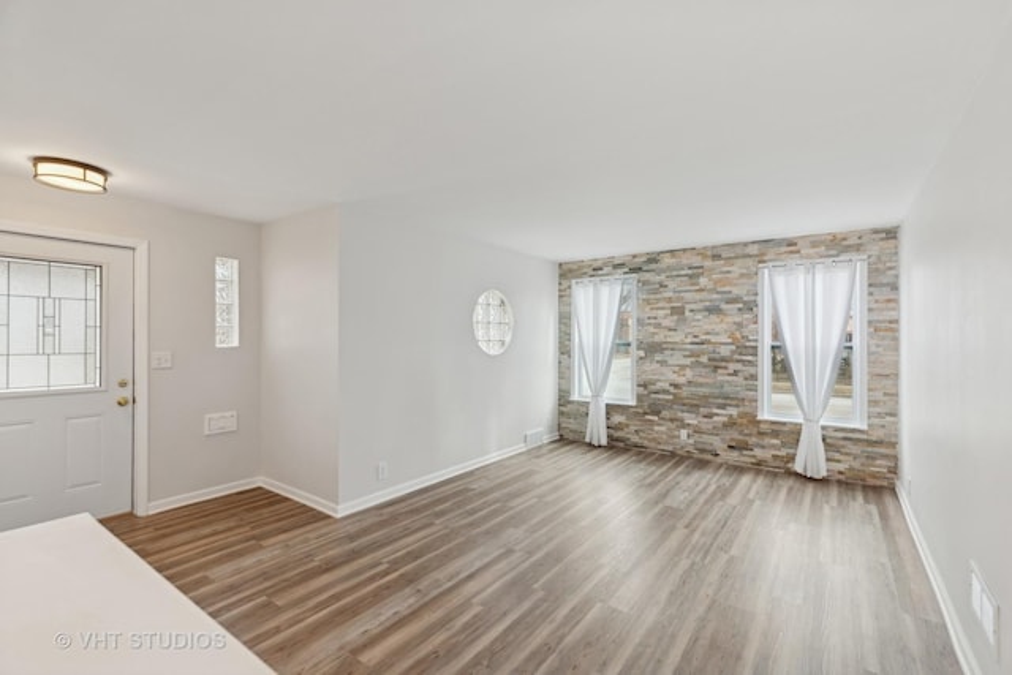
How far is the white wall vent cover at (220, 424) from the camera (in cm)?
404.3
